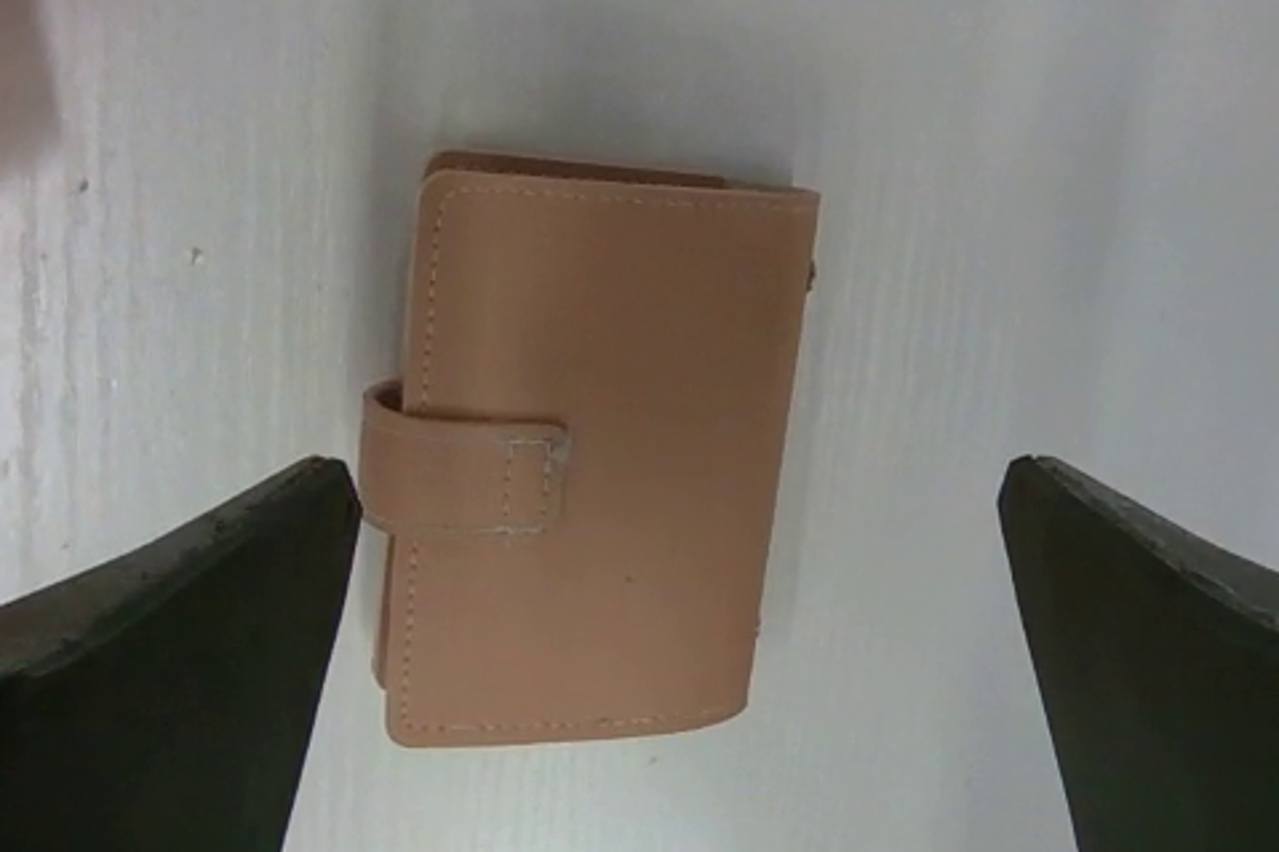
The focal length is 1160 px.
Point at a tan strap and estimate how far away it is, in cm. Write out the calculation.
Position in the image: (460, 474)
Opposite edges: (362, 455), (564, 472)
Size in pixels = sqrt((564 - 362)**2 + (472 - 455)**2) = 203 px
True size ~ 3.4 cm
Distance = focal length * true size / size in pixels = 1160 * 3.4 / 203 = 19.4 cm
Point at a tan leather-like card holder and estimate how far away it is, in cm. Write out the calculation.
Position in the image: (578, 420)
Opposite edges: (364, 433), (776, 492)
Size in pixels = sqrt((776 - 364)**2 + (492 - 433)**2) = 416 px
True size ~ 7.5 cm
Distance = focal length * true size / size in pixels = 1160 * 7.5 / 416 = 20.9 cm
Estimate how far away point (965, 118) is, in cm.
23.4
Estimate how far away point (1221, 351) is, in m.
0.267
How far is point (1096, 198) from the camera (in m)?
0.247
